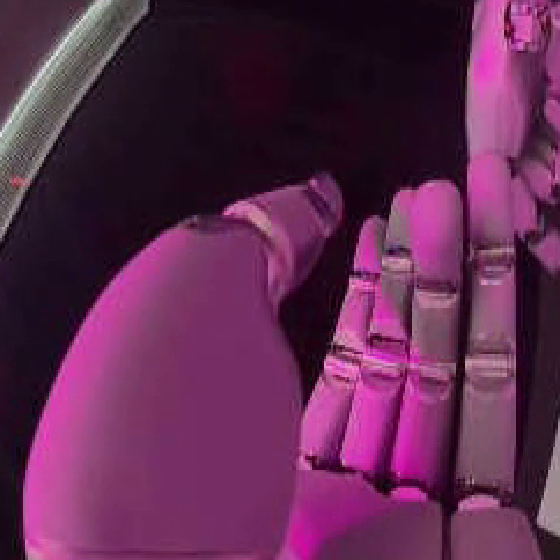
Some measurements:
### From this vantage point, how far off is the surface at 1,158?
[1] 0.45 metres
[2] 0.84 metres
[2]

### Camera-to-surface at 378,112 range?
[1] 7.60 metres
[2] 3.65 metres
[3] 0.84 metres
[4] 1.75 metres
[3]

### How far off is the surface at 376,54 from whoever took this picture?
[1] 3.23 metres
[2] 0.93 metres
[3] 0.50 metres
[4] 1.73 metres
[2]

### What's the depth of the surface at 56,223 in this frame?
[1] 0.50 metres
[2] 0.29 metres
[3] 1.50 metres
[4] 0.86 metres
[4]

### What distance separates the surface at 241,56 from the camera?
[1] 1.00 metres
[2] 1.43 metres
[1]

